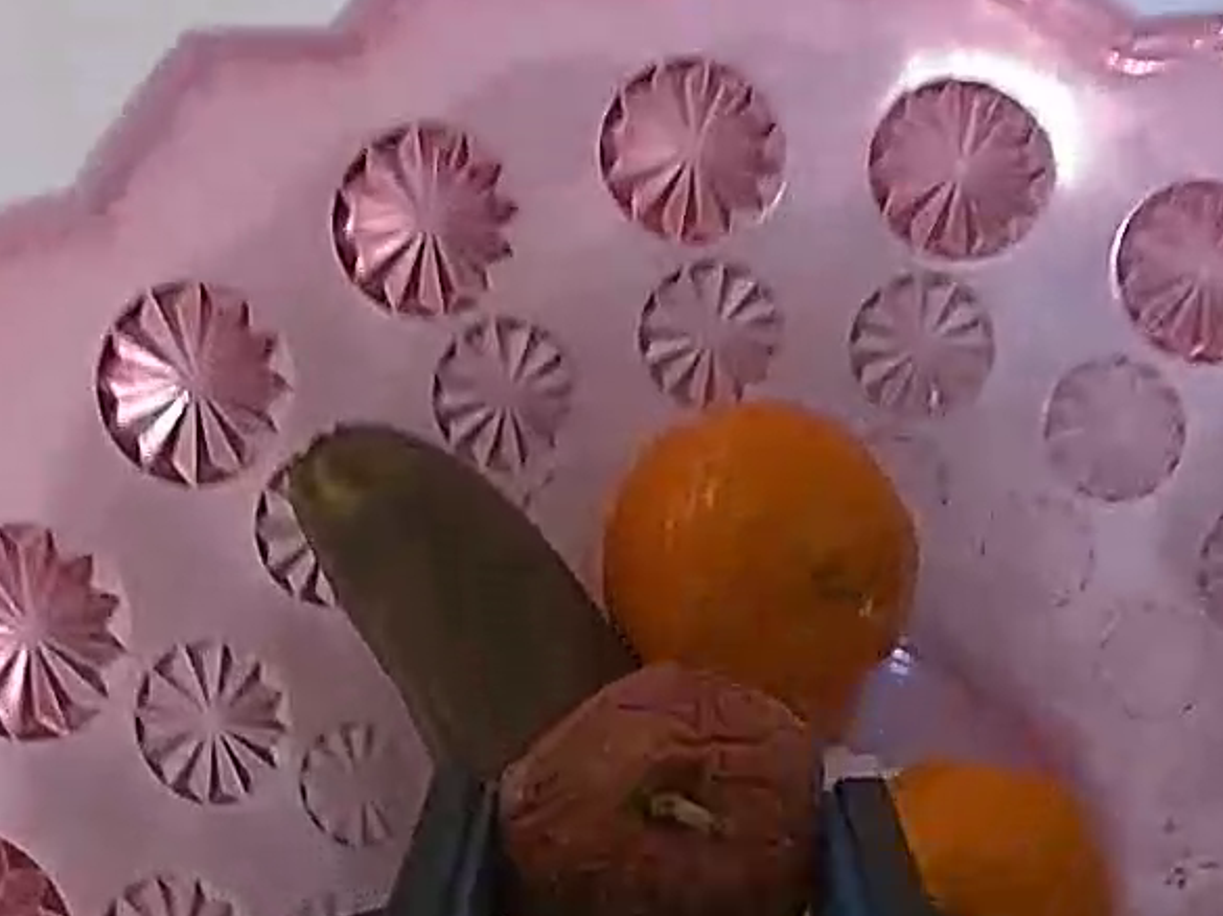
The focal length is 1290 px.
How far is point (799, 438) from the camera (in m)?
0.17
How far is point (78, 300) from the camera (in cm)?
16.3
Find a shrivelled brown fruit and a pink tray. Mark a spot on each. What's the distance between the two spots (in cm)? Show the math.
Shrivelled brown fruit: pixel (661, 829), depth ≈ 10.4 cm
Pink tray: pixel (1161, 337), depth ≈ 19.1 cm
Gap in the image plane ≈ 9.7 cm
Depth gap = 19.1 − 10.4 = 8.7 cm
Distance = √(gap in the image plane² + depth gap²) = √(9.7² + 8.7²) = 13.0 cm
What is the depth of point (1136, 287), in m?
0.19
